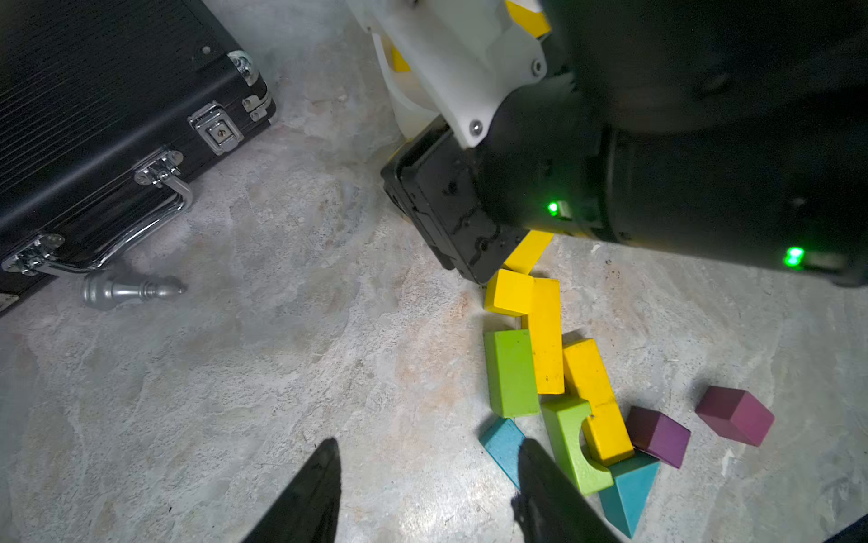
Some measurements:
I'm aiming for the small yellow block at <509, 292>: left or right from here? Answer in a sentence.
Aligning the TCP with the small yellow block at <509, 292> requires a shift to the right.
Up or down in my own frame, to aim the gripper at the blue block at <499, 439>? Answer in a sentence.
In the end effector's frame, the vertical direction toward the blue block at <499, 439> is down.
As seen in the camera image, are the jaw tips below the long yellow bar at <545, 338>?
Yes.
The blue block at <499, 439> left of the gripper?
no
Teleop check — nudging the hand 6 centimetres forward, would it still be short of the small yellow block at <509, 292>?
yes
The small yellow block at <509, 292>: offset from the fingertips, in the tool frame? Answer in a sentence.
Measured from the fingertips in the end effector's frame, the small yellow block at <509, 292> lies 6.5 centimetres right, 3.3 centimetres down and 15.1 centimetres forward.
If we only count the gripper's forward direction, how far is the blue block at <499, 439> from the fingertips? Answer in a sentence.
The remaining forward travel before the fingers are even with the blue block at <499, 439> is 9.6 centimetres.
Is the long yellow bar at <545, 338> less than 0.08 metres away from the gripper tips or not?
no
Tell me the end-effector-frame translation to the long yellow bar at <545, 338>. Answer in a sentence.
In the tool frame, the offset from the fingertips to the long yellow bar at <545, 338> is 9.8 centimetres right, 7.0 centimetres down and 14.4 centimetres forward.
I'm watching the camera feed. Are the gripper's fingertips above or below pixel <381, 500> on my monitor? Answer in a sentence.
In the image, the gripper's fingertips are above pixel <381, 500>.
